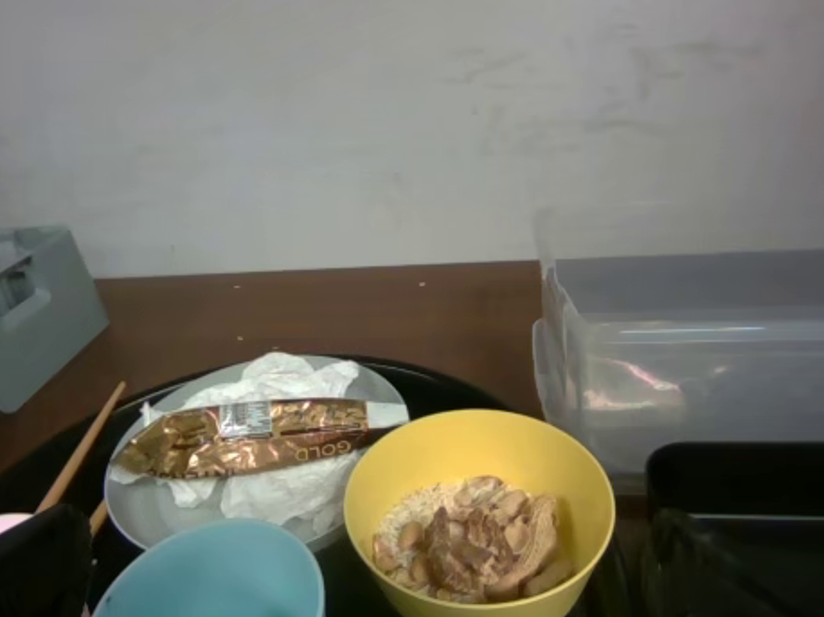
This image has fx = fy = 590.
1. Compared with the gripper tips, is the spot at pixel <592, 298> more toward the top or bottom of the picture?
Top.
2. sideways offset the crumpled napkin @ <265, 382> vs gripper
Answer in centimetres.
Left: 7.3 centimetres.
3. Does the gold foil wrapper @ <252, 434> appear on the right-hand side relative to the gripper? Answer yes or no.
No.
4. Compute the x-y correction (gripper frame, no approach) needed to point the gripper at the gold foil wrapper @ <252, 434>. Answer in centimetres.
Left: 6.6 centimetres; down: 13.0 centimetres.
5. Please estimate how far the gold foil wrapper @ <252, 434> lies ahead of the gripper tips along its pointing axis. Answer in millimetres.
Roughly 211 millimetres.
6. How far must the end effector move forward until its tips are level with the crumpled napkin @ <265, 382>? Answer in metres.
Roughly 0.291 metres.
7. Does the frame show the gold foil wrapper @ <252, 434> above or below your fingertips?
Above.
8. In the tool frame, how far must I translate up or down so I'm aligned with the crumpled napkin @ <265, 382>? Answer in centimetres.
Down: 14.2 centimetres.
